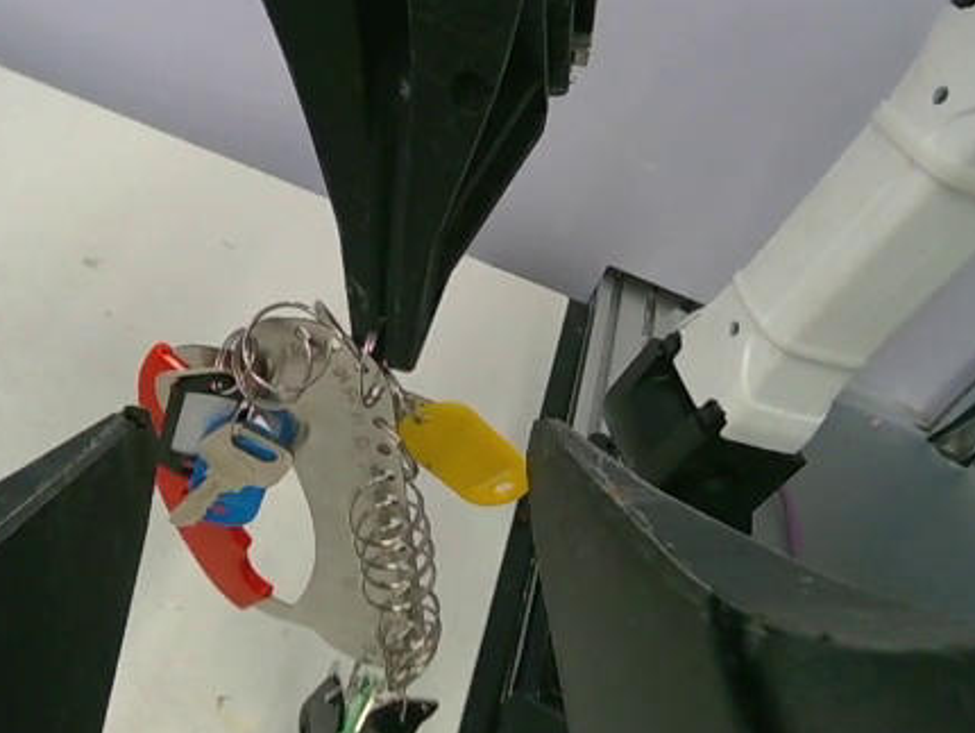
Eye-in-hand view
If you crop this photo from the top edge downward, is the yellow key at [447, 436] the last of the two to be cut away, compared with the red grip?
No

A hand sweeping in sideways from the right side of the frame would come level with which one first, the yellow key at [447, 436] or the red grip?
The yellow key

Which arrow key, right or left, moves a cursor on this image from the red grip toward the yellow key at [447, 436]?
Right

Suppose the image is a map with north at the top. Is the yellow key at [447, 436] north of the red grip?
Yes

